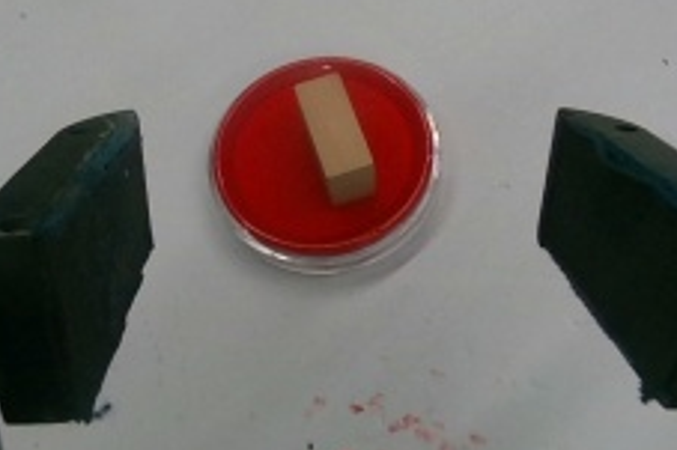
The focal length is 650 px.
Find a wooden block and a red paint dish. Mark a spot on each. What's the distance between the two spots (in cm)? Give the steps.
Wooden block: at (332, 126), depth ≈ 19.9 cm
Red paint dish: at (320, 236), depth ≈ 21.0 cm
Difference in the image plane ≈ 3.5 cm
Depth difference = 21.0 - 19.9 = 1.1 cm
Distance = √(difference in the image plane² + depth difference²) = √(3.5² + 1.1²) = 3.7 cm
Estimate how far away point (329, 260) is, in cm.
21.0
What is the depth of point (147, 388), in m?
0.211
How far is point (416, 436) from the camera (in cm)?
19.6
